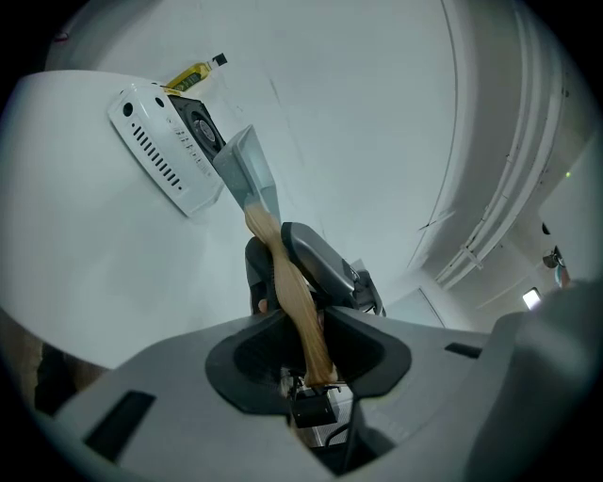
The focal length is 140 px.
**Work out how far the spot at pixel 315,362 is from the camera's viewpoint.
a: 9.5 in
b: 2.0 in
c: 3.4 in
d: 5.7 in**
c

**How far is the pan at 247,174 from me, looking through this camera?
a: 2.2 in
b: 4.4 in**
b

**Please report the distance between the lens and the spot at pixel 349,249.
a: 64.8 in
b: 15.3 in
c: 133.4 in
d: 31.5 in**
d

**Farther one, the handle at 299,311 or the spot at pixel 371,149?
a: the spot at pixel 371,149
b: the handle at 299,311**
a

